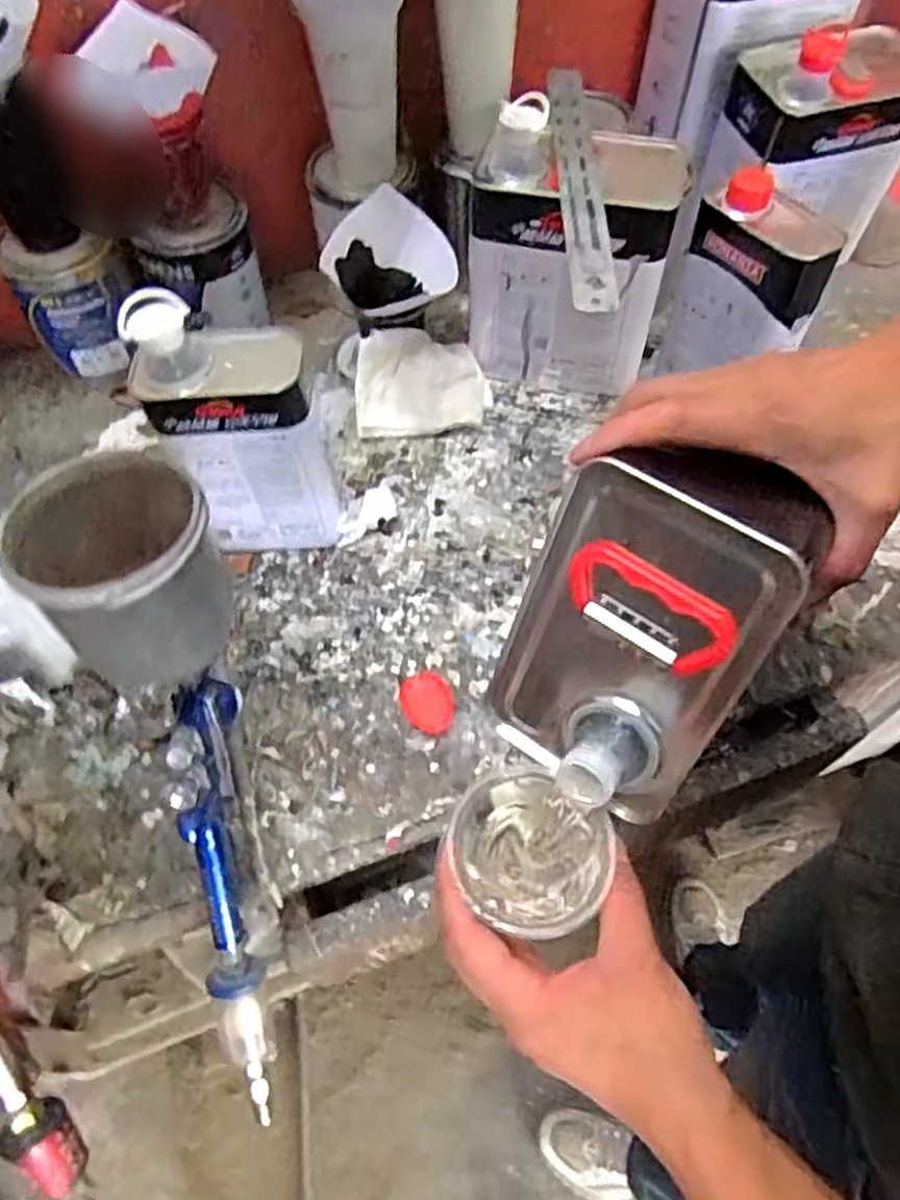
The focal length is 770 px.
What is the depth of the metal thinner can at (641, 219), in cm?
68.8
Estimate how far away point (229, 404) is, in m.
0.544
